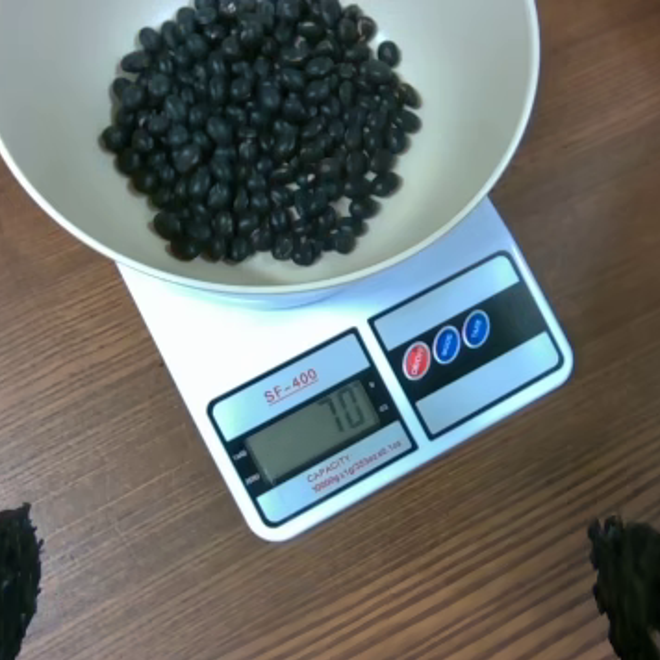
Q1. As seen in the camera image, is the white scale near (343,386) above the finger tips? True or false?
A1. True.

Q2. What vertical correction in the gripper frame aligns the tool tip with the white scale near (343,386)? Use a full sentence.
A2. The up/down offset of the white scale near (343,386) from the tool axis, in the gripper's own frame, is 5.3 cm down.

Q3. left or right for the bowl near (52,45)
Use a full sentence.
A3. Compared with the jaws, the bowl near (52,45) is off to the left.

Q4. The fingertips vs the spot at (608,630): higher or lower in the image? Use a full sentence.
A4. The fingertips are higher in the image.

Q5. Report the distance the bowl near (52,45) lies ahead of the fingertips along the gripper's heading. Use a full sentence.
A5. Counting only the direction the gripper points, the bowl near (52,45) is ahead of the jaw tips by 15.4 cm.

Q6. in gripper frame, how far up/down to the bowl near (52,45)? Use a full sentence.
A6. The gripper's vertical error to the bowl near (52,45), expressed in its own frame, is 7.1 cm up.

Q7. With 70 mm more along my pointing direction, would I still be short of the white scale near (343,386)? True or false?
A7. True

